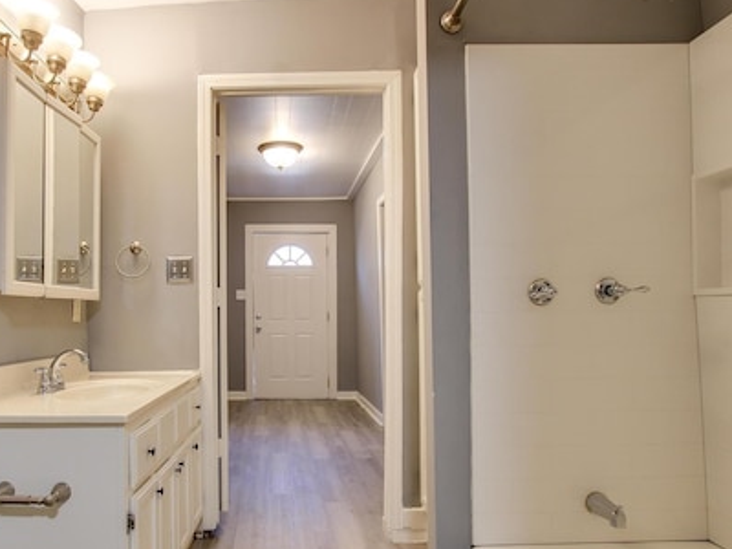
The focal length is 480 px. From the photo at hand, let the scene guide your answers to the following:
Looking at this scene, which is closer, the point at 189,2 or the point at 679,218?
the point at 679,218

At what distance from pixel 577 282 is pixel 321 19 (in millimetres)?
1692

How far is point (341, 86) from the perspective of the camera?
2.35 meters

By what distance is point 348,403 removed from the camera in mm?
5579

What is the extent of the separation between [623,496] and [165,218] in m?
2.04

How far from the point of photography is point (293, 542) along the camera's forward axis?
2.05m

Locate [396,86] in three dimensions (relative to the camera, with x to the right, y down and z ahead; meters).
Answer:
(0.11, -0.85, 2.37)

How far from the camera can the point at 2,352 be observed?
4.67ft

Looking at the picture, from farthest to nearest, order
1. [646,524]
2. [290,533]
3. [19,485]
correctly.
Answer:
[290,533], [646,524], [19,485]

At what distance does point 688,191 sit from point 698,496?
0.90 meters

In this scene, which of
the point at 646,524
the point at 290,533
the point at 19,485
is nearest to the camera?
the point at 19,485

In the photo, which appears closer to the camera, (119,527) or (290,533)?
(119,527)

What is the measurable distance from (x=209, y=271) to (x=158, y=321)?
0.33 meters

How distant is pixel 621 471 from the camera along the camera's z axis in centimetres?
151

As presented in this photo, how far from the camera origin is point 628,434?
5.01 ft

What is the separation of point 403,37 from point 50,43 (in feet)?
4.97

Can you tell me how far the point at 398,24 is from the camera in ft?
7.92

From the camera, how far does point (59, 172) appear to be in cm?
172

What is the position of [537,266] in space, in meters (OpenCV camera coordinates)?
(0.49, -0.02, 1.53)

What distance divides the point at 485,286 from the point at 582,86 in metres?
0.66

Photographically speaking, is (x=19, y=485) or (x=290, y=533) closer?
(x=19, y=485)

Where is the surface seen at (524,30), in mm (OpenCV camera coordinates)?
(452, -720, 1612)

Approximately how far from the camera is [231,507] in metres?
2.38
